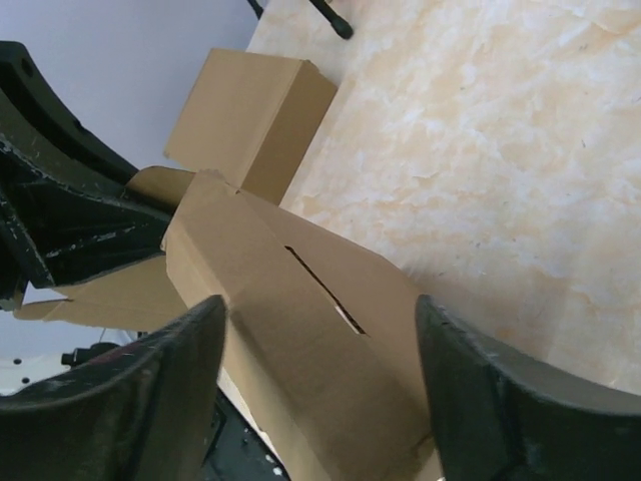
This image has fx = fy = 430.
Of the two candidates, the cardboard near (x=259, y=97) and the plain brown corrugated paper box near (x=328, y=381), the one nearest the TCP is the plain brown corrugated paper box.
